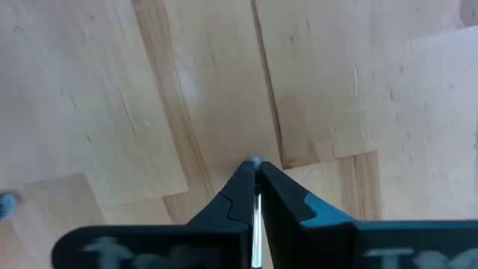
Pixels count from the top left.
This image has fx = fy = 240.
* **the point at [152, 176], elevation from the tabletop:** 0.0 cm
